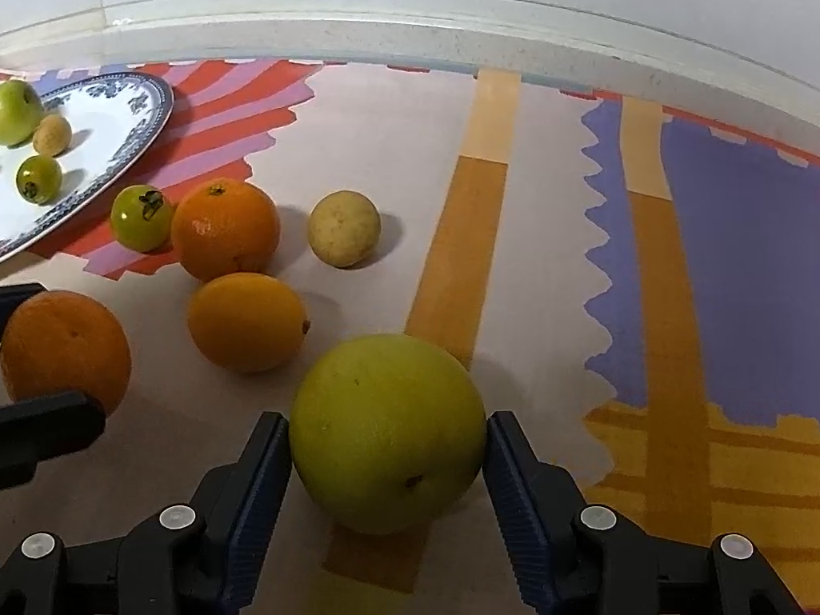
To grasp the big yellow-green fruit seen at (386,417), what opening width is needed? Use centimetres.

Around 4.5 cm

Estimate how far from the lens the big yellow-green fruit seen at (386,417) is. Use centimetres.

Around 9.8 cm

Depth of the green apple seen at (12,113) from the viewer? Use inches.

Around 10.1 in

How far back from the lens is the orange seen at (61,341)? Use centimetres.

Around 10.8 cm

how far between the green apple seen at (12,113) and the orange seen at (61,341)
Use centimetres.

Around 26.9 cm

